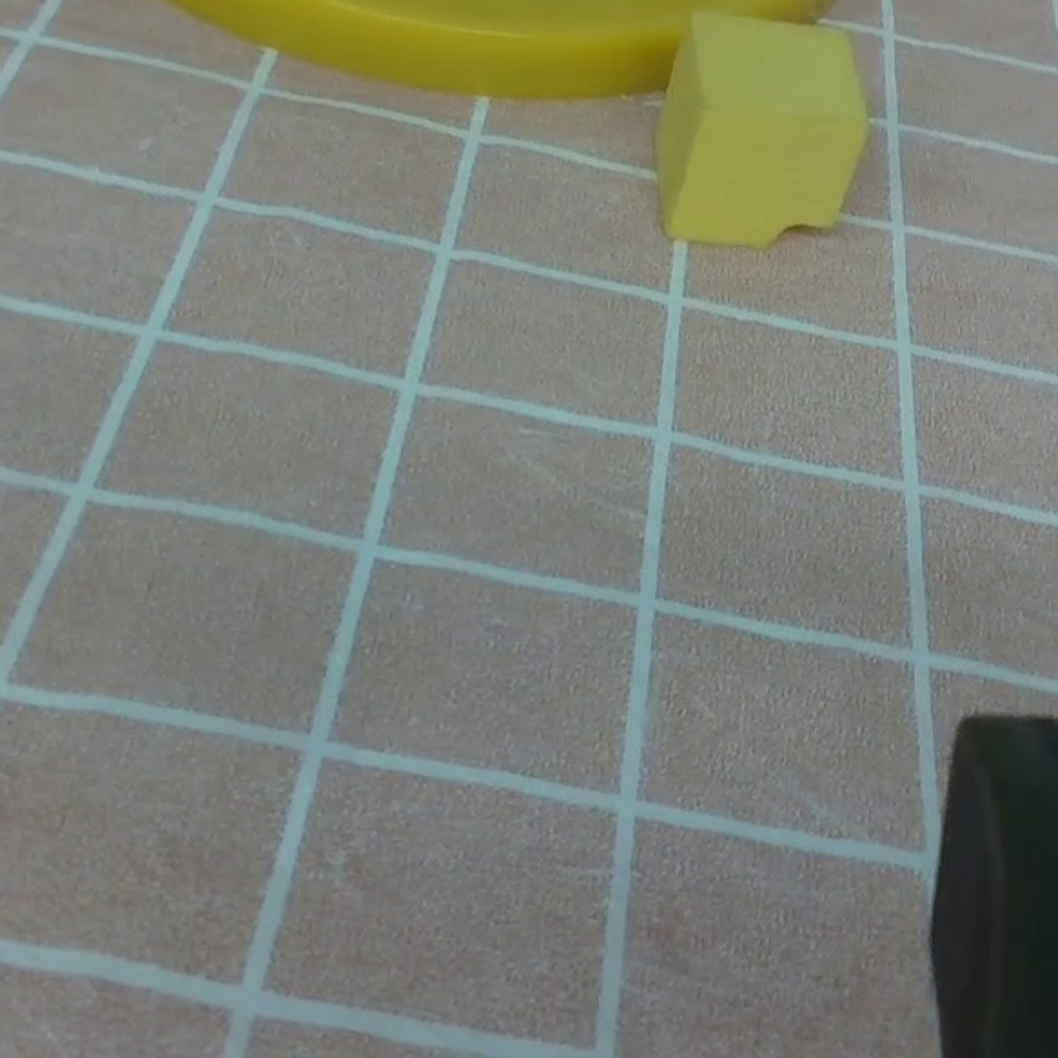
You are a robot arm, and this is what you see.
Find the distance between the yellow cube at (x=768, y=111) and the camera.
Somewhere near 32.5cm.
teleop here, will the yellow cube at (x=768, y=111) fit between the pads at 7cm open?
Yes
